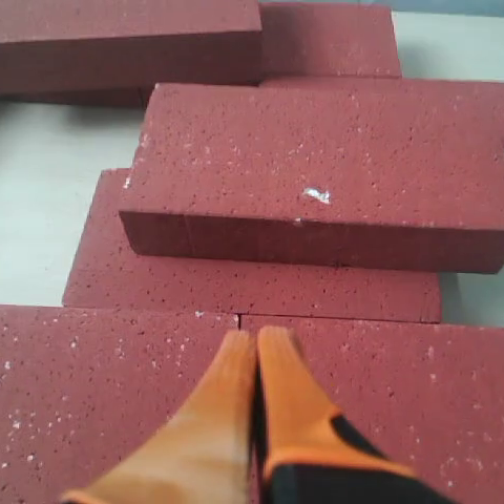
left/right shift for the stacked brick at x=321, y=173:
right 40 mm
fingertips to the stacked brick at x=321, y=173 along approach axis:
209 mm
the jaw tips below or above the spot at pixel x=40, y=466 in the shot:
above
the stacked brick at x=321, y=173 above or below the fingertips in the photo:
above
